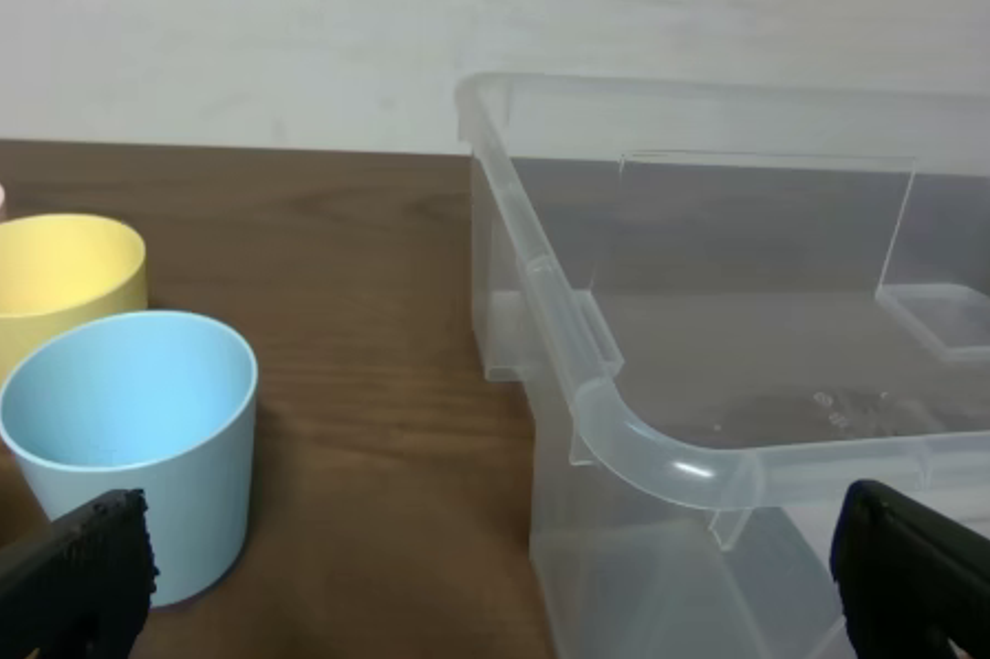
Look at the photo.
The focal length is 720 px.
Input: The container at (775, 327) would linger in the frame longest under a pan in which direction, left or right?
Output: Right
Input: Which direction, right or left, would you tug the container at (775, 327) to get it nearer the middle of the image?
Output: Left
